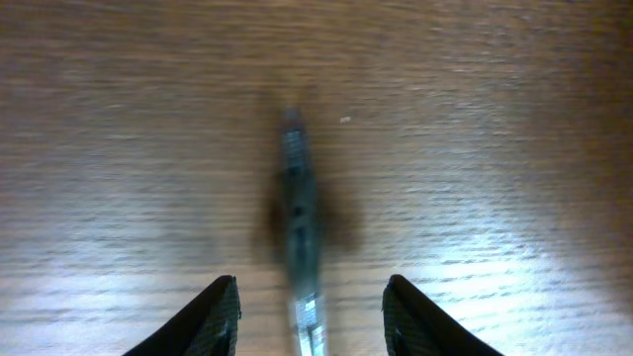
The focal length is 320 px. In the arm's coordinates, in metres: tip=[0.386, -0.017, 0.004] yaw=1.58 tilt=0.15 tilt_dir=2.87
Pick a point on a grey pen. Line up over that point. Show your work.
Grey pen: at (304, 226)
Where the gripper would land: (313, 277)
Gap right in the picture ≈ -0.003 m
Gap up in the picture ≈ 0.018 m
Picture right, in the arm's axes = (cos(yaw), sin(yaw)) = (cos(1.58), sin(1.58)) = (-0.009, 1.000)
Picture up, in the arm's axes = (-sin(yaw), cos(yaw)) = (-1.000, -0.009)
Move = gap right × picture right + gap up × picture up = -0.003 × (-0.009, 1.000) + 0.018 × (-1.000, -0.009) = (-0.018, -0.003) m
Goal = tip + move = (0.386, -0.017) + (-0.018, -0.003) = (0.368, -0.020) m
Length of the move = √((-0.018)² + (-0.003)²) = 0.018 m
Lined up before moving (within 0.02 m)? 0.018 < 0.02, so yes
